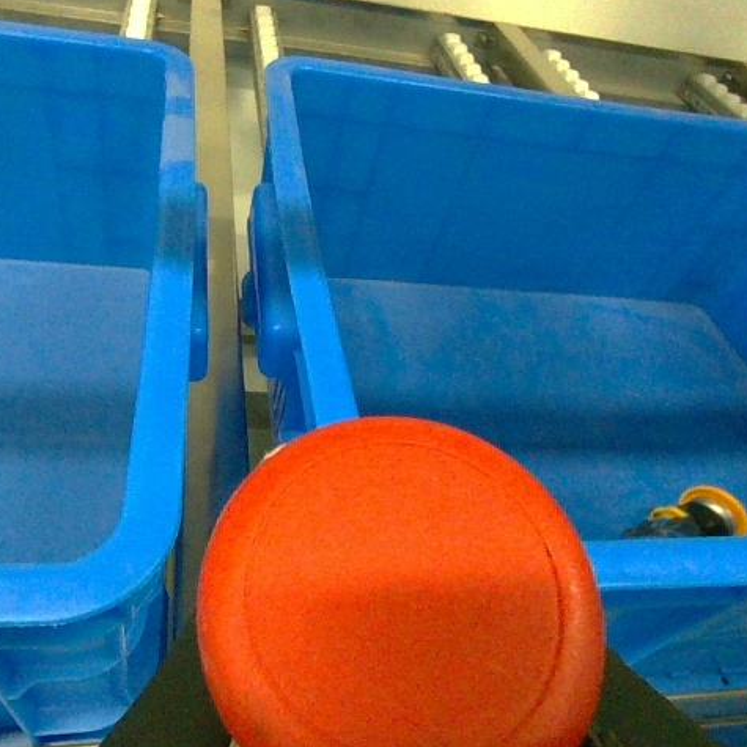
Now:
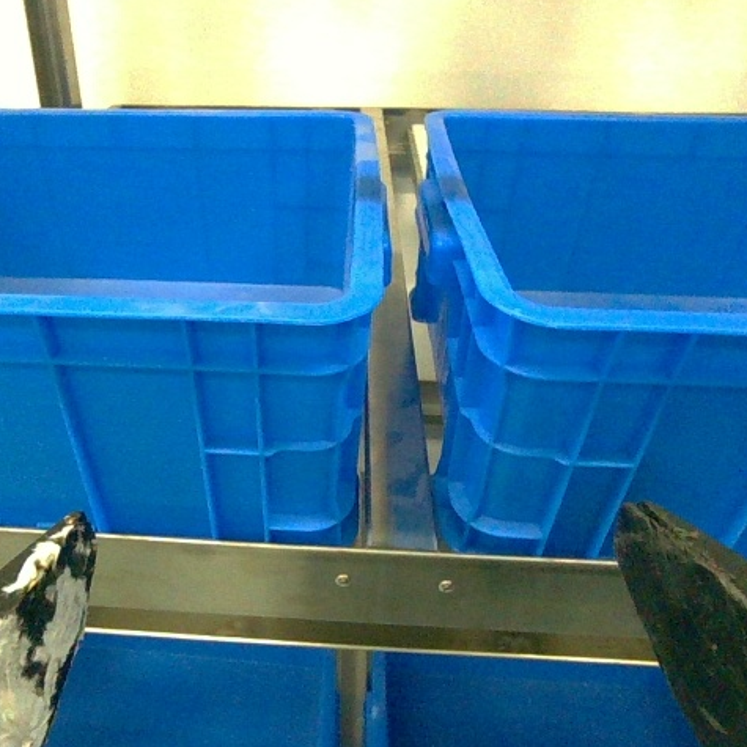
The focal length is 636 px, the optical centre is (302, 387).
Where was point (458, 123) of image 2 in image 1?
[310, 79]
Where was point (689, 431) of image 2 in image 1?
hidden
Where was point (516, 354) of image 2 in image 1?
hidden
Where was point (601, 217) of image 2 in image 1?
[470, 206]
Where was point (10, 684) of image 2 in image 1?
moved
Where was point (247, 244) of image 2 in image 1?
[21, 210]
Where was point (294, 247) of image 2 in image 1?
[89, 218]
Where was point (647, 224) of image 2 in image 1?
[517, 216]
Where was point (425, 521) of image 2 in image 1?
hidden
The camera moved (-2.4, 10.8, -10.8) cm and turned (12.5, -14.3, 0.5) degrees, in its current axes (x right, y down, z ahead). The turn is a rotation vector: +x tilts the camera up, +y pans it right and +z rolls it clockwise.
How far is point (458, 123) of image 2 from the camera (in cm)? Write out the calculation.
In image 1: (310, 79)
Lens distortion: small
Without the rotation = (310, 79) rotated by (-12.5, 14.3, -0.5) degrees = (464, 229)
Parallax in y = 229 - 123 = 106 px
Pixels from centre = 229 - 387 = -158 px
Depth = (focal length * move down - pixels from centre * move ahead) / parallax = (636 * 10.8 - (-158) * (-10.8)) / 106 = (6868.8 - 1706.4) / 106 = 5162.4 / 106 = 48.7 cm
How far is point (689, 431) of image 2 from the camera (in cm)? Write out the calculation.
In image 1: hidden, so can't triangulate
Depth ~ 27.7 cm
